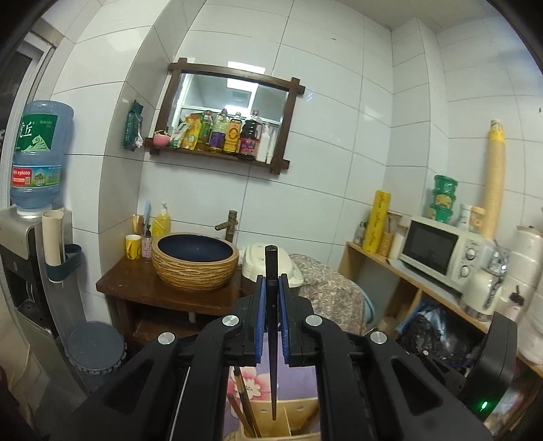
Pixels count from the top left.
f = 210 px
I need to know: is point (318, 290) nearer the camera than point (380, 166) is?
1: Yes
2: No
1
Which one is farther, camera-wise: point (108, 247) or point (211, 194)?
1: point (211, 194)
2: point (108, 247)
1
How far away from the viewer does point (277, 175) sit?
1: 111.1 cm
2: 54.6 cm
1
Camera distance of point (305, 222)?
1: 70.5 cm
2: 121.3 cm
2
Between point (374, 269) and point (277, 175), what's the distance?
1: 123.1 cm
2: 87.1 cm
2
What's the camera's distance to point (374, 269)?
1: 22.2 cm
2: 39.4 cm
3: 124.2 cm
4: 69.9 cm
3
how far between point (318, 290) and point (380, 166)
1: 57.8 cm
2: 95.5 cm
2
